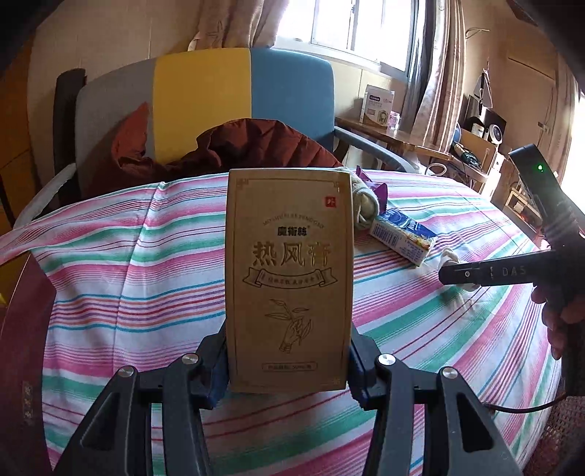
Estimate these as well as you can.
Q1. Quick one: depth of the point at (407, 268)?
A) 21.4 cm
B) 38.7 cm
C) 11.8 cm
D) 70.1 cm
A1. A)

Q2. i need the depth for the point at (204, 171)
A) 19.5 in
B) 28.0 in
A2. A)

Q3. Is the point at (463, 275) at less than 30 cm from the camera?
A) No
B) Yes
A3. B)

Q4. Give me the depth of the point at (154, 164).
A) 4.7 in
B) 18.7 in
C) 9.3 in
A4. B)

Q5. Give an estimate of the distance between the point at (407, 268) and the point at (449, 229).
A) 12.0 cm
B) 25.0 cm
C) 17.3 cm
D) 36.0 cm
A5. C)

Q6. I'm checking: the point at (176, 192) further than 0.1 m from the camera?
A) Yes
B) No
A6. A)

